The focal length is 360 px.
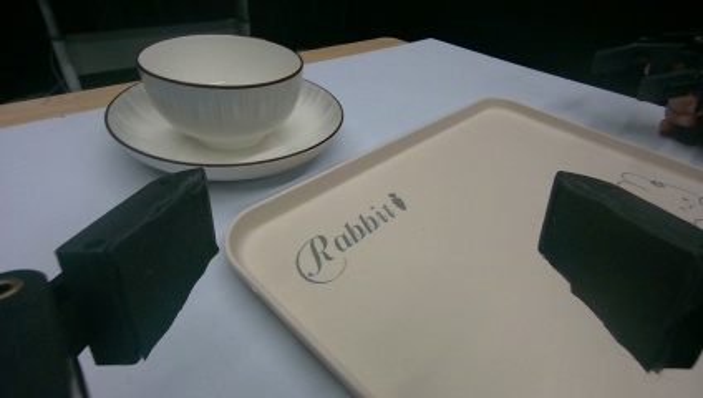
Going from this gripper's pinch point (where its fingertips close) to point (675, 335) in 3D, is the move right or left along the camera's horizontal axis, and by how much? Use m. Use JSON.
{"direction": "right", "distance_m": 0.046}

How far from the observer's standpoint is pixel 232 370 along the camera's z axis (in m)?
0.152

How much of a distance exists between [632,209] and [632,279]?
0.014m

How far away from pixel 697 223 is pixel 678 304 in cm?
30.6

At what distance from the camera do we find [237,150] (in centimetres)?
27.7

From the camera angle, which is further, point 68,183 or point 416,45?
point 416,45

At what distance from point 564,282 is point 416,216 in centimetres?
9.6

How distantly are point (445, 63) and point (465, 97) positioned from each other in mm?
132

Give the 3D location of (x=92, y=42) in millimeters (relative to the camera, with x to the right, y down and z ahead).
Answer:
(-929, -563, 1282)

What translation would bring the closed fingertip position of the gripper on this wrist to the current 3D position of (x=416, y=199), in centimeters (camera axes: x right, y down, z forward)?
(3.8, -0.6, 14.9)

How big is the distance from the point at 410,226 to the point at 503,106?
0.262m

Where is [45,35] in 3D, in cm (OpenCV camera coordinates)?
(-96.7, -51.7, 113.4)

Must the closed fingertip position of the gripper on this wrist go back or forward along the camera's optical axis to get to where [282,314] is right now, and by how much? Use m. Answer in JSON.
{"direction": "forward", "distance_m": 0.051}

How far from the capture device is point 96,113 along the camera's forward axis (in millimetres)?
322

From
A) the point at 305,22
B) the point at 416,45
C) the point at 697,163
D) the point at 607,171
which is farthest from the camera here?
the point at 305,22

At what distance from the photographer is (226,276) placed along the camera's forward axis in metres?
0.191

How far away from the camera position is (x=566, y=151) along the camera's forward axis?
354 millimetres

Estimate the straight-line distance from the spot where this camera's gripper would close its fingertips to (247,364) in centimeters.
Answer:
9.5

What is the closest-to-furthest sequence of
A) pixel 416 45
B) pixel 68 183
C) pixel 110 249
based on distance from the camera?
pixel 110 249 < pixel 68 183 < pixel 416 45

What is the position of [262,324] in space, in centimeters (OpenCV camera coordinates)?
(-4.1, 6.0, 17.0)

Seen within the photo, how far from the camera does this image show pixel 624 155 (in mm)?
357

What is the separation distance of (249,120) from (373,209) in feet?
0.339

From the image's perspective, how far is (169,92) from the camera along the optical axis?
222 millimetres

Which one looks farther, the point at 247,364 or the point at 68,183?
the point at 68,183

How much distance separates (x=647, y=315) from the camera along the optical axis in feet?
0.215

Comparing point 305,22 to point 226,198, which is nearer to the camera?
point 226,198

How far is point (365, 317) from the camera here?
177mm
